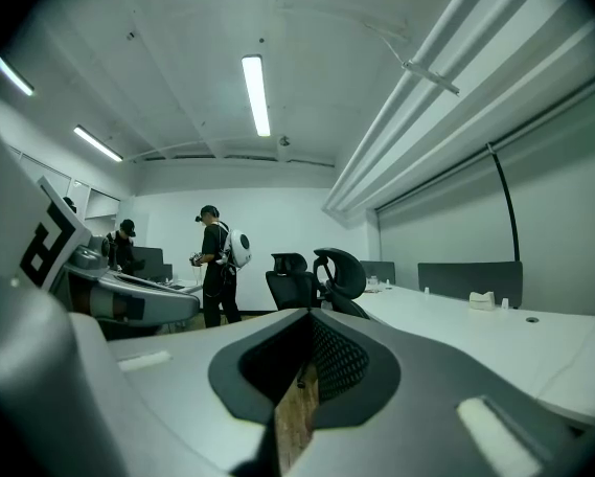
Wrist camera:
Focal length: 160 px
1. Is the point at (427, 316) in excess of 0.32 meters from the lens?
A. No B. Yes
B.
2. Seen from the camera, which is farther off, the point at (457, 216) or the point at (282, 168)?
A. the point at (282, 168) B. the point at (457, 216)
A.
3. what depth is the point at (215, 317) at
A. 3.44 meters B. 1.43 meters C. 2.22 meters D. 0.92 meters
B.
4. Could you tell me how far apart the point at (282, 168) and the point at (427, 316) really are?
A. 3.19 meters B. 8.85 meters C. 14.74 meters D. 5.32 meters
A.
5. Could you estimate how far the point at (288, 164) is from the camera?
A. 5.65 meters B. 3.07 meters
B.
